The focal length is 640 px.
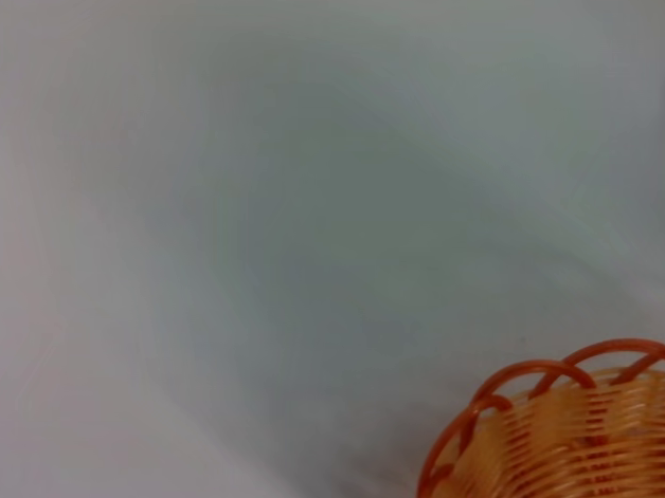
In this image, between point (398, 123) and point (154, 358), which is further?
point (398, 123)

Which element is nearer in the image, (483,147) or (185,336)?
(185,336)

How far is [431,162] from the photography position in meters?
0.258

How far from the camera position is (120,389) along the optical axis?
0.705 feet

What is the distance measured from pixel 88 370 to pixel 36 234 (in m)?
0.055

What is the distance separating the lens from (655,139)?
0.888 ft

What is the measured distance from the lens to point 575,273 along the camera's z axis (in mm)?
244

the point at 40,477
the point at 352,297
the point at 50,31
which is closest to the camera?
the point at 40,477

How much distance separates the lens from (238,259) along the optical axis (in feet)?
0.773

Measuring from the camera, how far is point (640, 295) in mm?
243

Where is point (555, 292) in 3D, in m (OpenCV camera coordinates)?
(0.082, 0.016, 0.241)

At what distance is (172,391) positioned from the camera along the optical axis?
21.6cm

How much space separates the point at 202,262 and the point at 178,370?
4.0cm

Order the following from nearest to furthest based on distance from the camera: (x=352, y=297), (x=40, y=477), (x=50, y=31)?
(x=40, y=477)
(x=352, y=297)
(x=50, y=31)

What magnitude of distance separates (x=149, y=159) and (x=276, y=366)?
0.095 metres

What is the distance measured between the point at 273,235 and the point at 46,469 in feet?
0.354

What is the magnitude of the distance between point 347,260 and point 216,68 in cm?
9.9

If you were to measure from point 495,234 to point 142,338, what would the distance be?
5.32 inches

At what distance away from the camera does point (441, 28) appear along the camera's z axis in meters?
0.284

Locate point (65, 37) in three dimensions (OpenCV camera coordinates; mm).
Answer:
(-110, -87, 267)

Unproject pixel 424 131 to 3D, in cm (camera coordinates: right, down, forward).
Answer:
(3.7, -4.8, 26.3)

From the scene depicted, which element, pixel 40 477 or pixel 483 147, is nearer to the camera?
pixel 40 477

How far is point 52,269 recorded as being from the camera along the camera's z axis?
0.751ft
